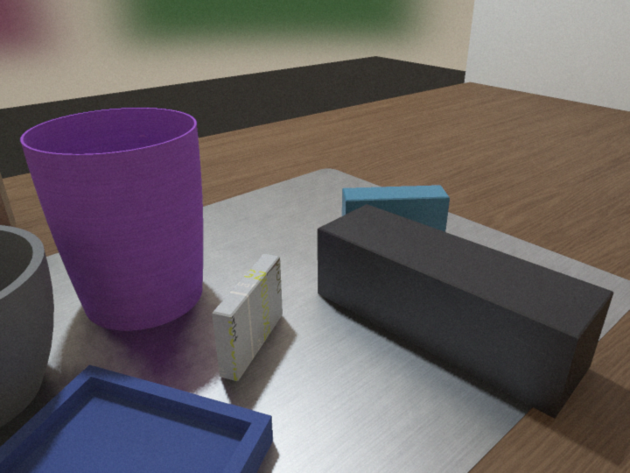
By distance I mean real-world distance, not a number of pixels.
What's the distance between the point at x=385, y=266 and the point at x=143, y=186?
5.2 inches
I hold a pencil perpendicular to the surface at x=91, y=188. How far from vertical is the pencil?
88°
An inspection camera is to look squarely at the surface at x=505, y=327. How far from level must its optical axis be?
0°
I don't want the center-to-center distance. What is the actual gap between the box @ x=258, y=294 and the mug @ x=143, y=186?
1.6 inches
